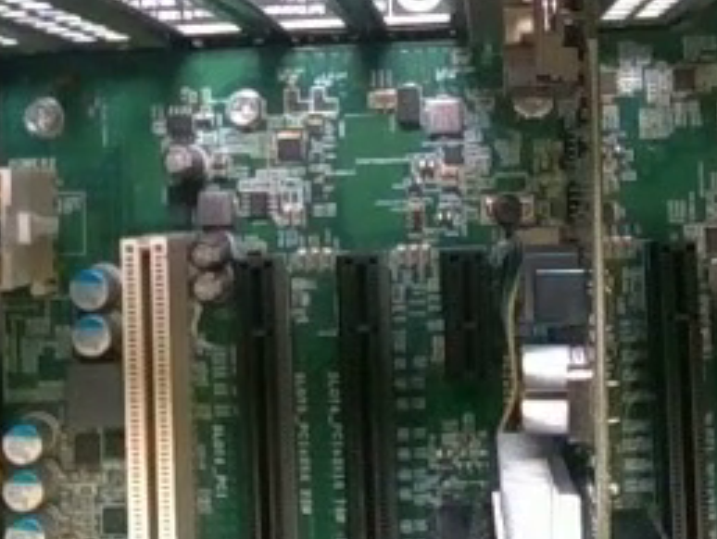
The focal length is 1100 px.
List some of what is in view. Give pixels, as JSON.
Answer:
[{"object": "gpu", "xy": [576, 365]}]

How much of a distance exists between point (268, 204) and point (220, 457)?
5.1 cm

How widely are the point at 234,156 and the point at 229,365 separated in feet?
0.137

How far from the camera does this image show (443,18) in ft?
0.680

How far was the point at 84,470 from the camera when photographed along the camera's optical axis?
23.0 centimetres

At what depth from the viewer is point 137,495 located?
220mm

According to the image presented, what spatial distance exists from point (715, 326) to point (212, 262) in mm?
101

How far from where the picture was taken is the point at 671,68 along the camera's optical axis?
0.703 ft

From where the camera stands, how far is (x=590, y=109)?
0.665 feet

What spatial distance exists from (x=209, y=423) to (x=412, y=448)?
0.134 feet

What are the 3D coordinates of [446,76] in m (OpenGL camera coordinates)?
(0.018, 0.039, -0.219)

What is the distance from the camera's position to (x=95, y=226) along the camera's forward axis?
0.229 metres

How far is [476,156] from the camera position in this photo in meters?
0.220

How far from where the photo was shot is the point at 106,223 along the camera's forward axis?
0.750 ft

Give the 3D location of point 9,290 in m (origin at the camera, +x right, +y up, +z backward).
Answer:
(-0.070, -0.004, -0.231)
